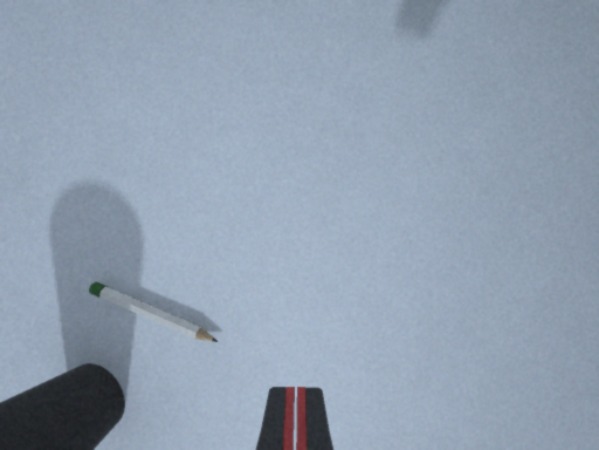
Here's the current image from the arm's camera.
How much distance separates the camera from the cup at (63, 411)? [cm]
21.0 centimeters
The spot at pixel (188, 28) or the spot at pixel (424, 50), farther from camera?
The spot at pixel (188, 28)
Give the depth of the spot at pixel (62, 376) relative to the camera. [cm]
23.6 centimeters
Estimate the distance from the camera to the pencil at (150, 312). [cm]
22.6 centimeters
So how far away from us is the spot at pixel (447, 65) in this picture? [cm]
16.8 centimeters
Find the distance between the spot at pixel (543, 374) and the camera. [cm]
17.7 centimeters
